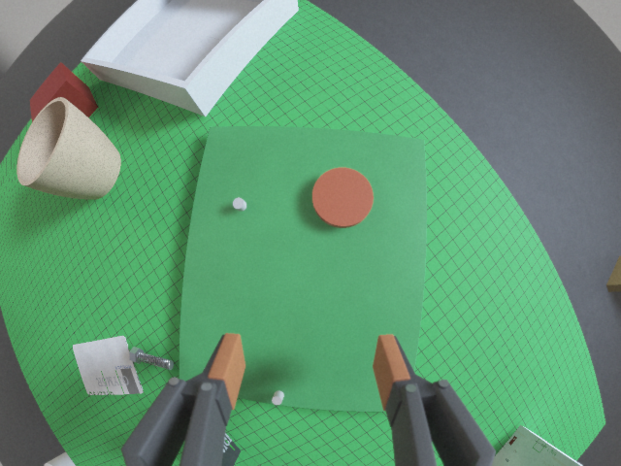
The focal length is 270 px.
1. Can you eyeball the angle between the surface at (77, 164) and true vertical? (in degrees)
4
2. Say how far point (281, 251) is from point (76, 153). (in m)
0.176
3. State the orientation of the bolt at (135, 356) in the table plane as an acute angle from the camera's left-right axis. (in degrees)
3
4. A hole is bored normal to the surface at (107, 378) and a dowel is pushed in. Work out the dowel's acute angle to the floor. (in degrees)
90
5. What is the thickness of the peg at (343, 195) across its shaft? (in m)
0.040
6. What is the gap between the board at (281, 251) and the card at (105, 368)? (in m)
0.050
